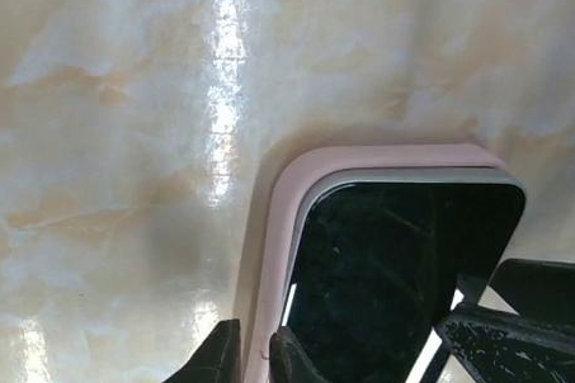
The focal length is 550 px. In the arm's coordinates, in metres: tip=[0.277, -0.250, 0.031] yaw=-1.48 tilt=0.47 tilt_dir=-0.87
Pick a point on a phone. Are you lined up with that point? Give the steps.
Phone: at (392, 217)
Where the gripper would land: (224, 299)
Error right in the image ≈ 0.041 m
Error up in the image ≈ 0.029 m
Image right, in the arm's axes = (cos(yaw), sin(yaw)) = (cos(-1.48), sin(-1.48)) = (0.091, -0.996)
Image up, in the arm's axes = (-sin(yaw), cos(yaw)) = (0.996, 0.091)
Move = error right × image right + error up × image up = 0.041 × (0.091, -0.996) + 0.029 × (0.996, 0.091) = (0.033, -0.038) m
Goal = tip + move = (0.277, -0.250) + (0.033, -0.038) = (0.310, -0.288) m
Length of the move = √(0.033² + (-0.038)²) = 0.050 m
Lined up (within 0.02 m)? 0.050 ≥ 0.02, so no
